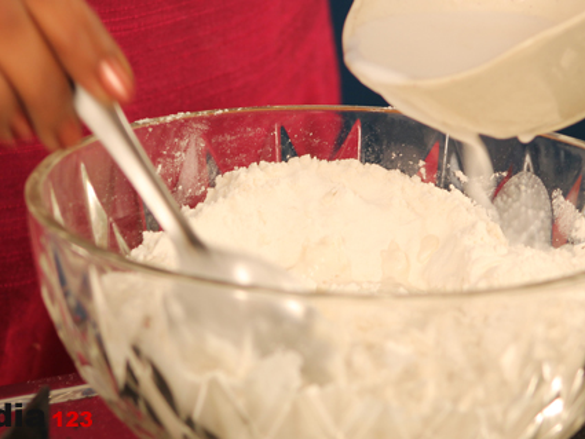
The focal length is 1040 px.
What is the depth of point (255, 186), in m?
0.42
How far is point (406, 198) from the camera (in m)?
0.43
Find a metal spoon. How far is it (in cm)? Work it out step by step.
Location: (167, 207)
Opposite edges: (73, 97), (285, 289)
Span in pixels = sqrt((285 - 73)^2 + (289 - 97)^2) = 286 px
Real span ≈ 9.3 cm
Depth = focal length * real span / span in pixels = 1040 * 9.3 / 286 = 33.8 cm
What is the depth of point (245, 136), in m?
0.44
